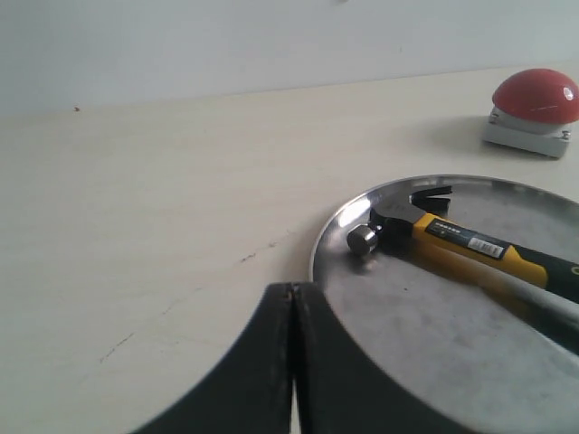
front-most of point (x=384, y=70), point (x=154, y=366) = point (x=154, y=366)
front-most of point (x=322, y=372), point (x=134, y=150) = point (x=322, y=372)
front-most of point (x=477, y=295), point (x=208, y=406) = point (x=208, y=406)
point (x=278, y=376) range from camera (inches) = 2.9
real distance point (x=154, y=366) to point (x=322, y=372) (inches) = 10.4
